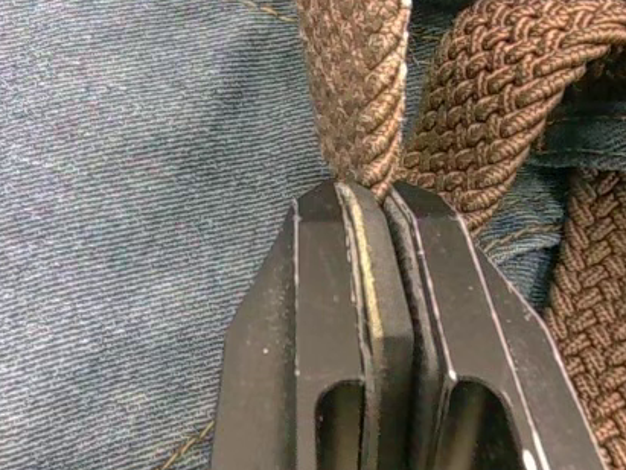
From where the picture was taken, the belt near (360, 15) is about 7.8 centimeters away.
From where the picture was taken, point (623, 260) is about 10.3 centimeters away.
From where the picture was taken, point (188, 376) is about 10.9 centimeters away.
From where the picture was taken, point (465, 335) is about 6.2 centimeters away.
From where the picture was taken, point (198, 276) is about 11.5 centimeters away.
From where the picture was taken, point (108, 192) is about 11.6 centimeters away.
